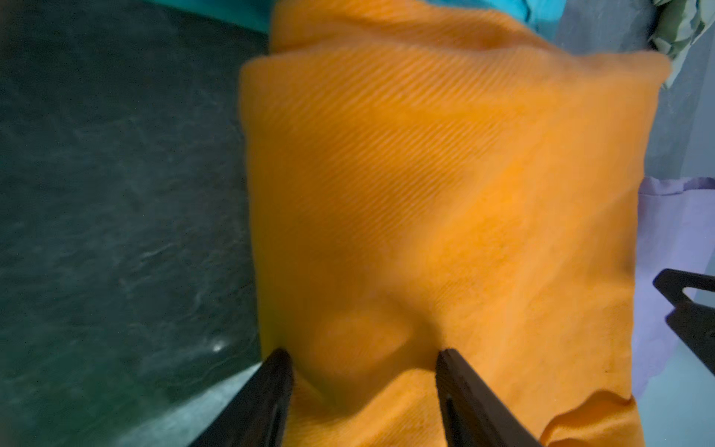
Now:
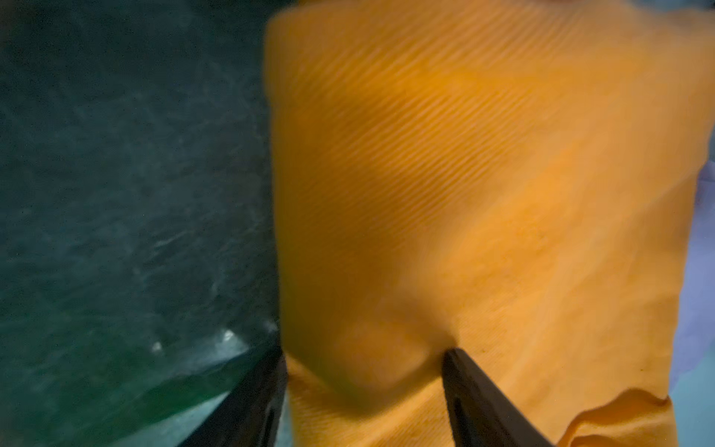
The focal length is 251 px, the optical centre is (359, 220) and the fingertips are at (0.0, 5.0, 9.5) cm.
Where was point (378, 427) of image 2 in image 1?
[357, 435]
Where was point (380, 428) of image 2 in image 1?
[359, 436]
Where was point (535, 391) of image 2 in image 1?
[507, 396]
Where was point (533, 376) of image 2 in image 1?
[505, 380]
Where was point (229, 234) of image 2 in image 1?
[213, 246]
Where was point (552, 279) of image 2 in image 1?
[512, 283]
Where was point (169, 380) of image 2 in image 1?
[150, 391]
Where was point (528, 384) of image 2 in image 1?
[501, 389]
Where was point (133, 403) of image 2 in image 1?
[112, 416]
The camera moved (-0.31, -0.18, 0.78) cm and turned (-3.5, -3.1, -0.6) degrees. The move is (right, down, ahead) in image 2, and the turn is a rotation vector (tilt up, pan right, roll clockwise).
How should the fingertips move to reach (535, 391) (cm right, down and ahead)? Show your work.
Match in image 1: (507, 396)
Lens distortion: small
Without the rotation = (507, 396) rotated by (3.5, 3.1, 0.6) degrees = (518, 381)
Shift in x = 518 - 535 = -17 px
Pixels from centre = 518 - 359 = 159 px
Depth = (focal length * move right - pixels from centre * move ahead) / shift = (251 * (-0.31) - 159 * 0.78) / (-17) = (-77.81 - 124.02) / (-17) = -201.83 / (-17) = 11.9 cm
Right of the camera ≈ 8.4 cm
Down from the camera ≈ 7.6 cm
From the fingertips = (right, down, depth) - fingertips = (8.4, 7.6, 11.9) - (0.0, 5.0, 9.5) = (8.4, 2.6, 2.4) cm
Is that point where the fingertips would close? no
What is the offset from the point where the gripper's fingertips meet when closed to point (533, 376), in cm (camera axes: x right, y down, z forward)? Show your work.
Match in image 1: (505, 380)
Lens distortion: small
Without the rotation = (505, 380) rotated by (3.5, 3.1, 0.6) degrees = (516, 366)
Shift in x = 516 - 533 = -17 px
Pixels from centre = 516 - 359 = 157 px
Depth = (focal length * move right - pixels from centre * move ahead) / shift = (251 * (-0.31) - 157 * 0.78) / (-17) = (-77.81 - 122.46) / (-17) = -200.27 / (-17) = 11.8 cm
Right of the camera ≈ 8.2 cm
Down from the camera ≈ 6.9 cm
From the fingertips = (right, down, depth) - fingertips = (8.2, 6.9, 11.8) - (0.0, 5.0, 9.5) = (8.2, 1.9, 2.3) cm
Is that point where the fingertips would close? no
